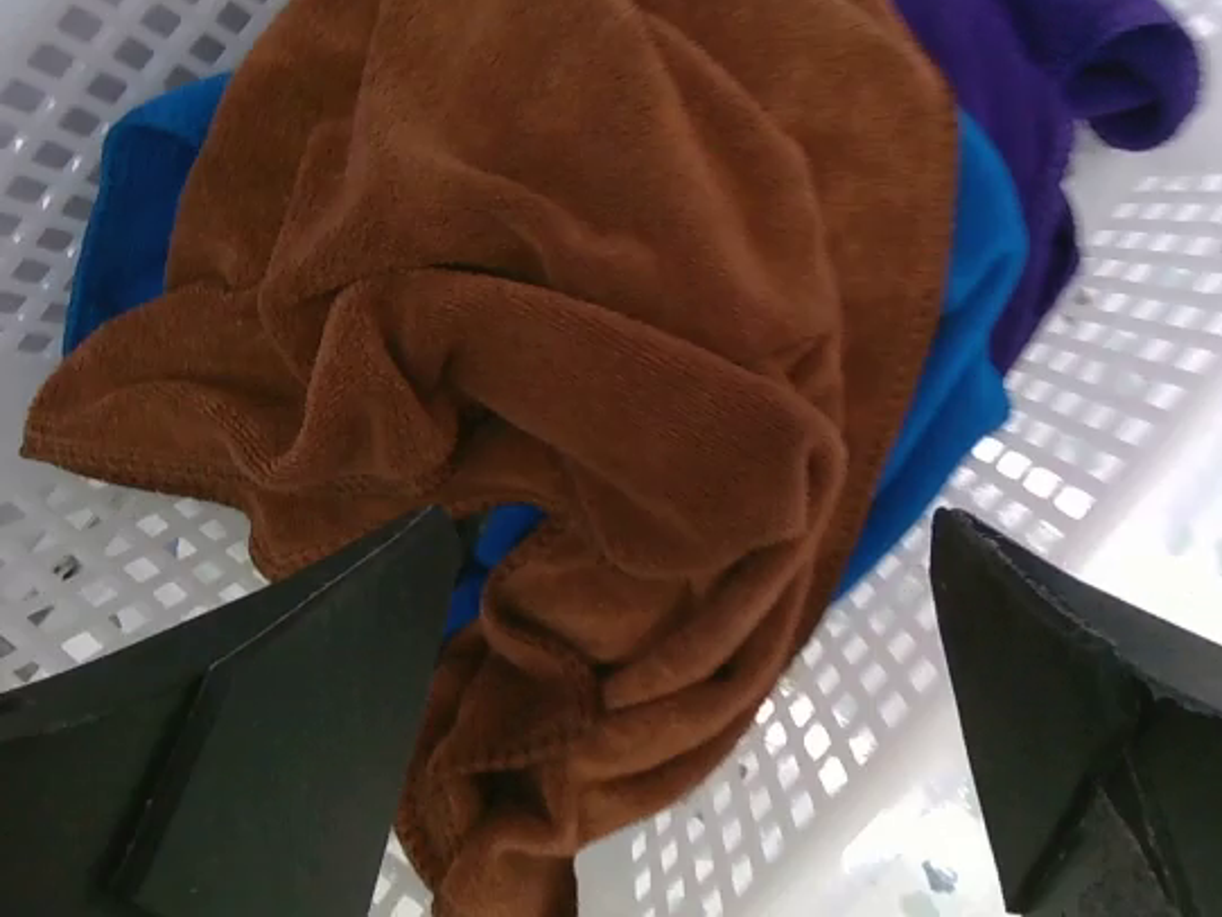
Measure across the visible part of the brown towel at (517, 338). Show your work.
Physical span ≈ 19.0 cm
Edge pixels: (211, 135), (845, 557)
Apparent span = √((845 - 211)² + (557 - 135)²) = 762 px
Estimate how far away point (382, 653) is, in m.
0.118
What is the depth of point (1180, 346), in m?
0.202
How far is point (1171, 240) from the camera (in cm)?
23.0
